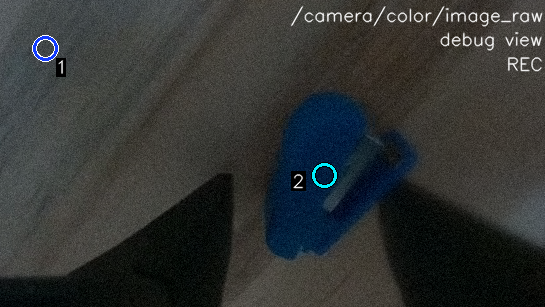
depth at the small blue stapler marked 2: 99 mm
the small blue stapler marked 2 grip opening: 37 mm
